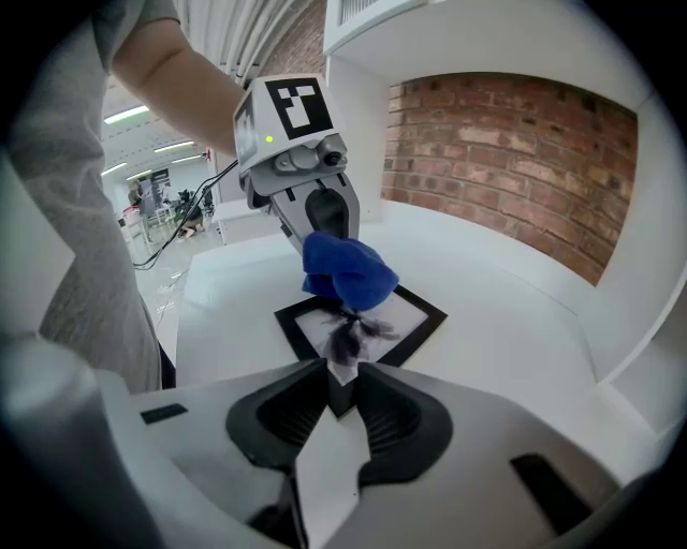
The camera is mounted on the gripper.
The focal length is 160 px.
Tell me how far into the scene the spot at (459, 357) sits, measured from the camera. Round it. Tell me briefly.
The spot at (459, 357) appears at a camera distance of 13 centimetres.

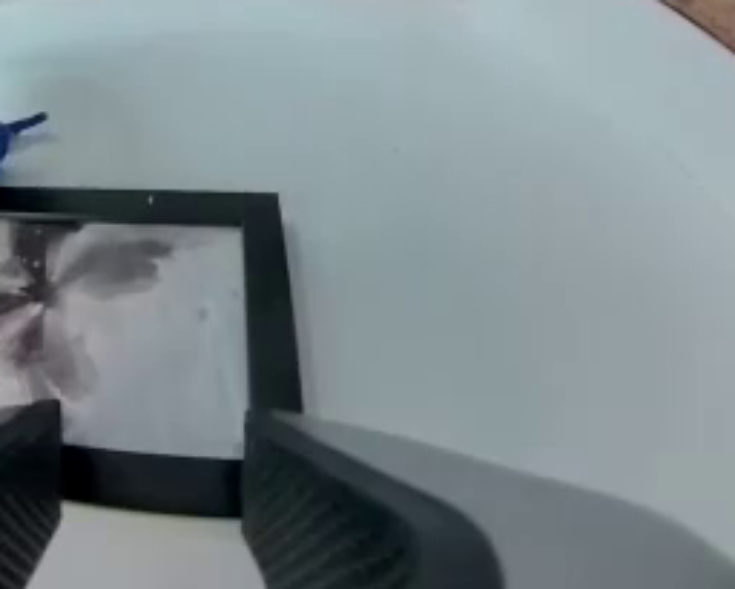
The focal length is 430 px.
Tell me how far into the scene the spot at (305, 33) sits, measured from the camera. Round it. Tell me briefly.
The spot at (305, 33) appears at a camera distance of 28 centimetres.

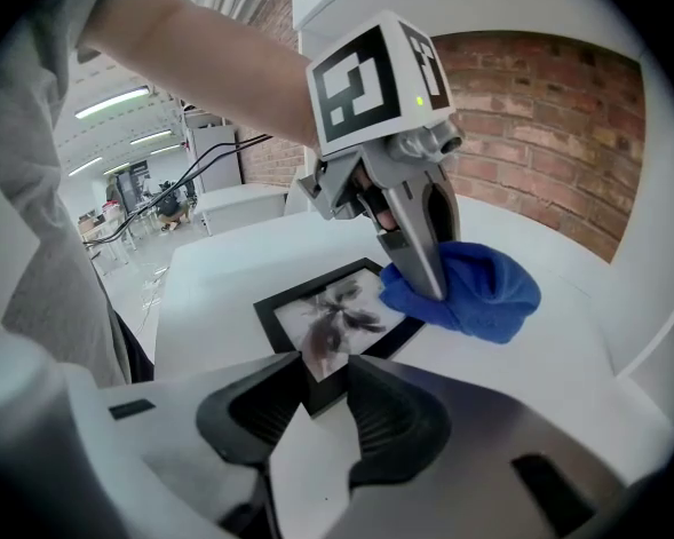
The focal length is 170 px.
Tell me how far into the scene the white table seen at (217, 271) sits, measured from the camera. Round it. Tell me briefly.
The white table seen at (217, 271) appears at a camera distance of 23 centimetres.

